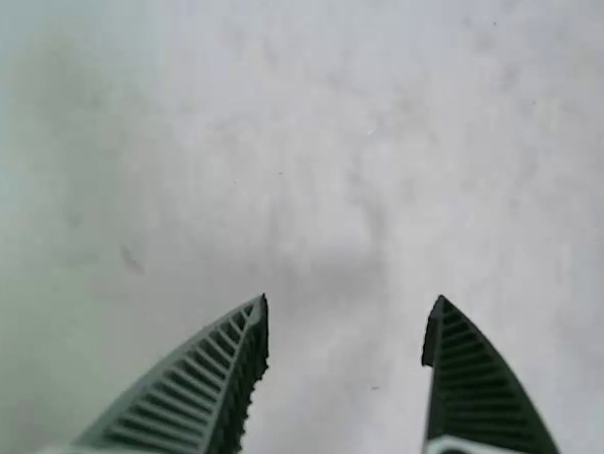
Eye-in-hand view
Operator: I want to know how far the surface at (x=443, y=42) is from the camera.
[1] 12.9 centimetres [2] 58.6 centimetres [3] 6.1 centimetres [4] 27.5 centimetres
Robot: 1
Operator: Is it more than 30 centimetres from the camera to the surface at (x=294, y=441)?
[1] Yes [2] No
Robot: 2
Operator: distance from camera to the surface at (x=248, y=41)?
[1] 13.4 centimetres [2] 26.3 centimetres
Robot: 1
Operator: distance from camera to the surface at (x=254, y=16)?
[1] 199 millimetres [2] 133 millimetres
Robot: 2
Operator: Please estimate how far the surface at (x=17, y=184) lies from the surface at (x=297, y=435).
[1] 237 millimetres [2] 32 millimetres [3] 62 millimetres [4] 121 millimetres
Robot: 4
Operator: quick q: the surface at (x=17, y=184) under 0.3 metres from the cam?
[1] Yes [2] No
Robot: 1
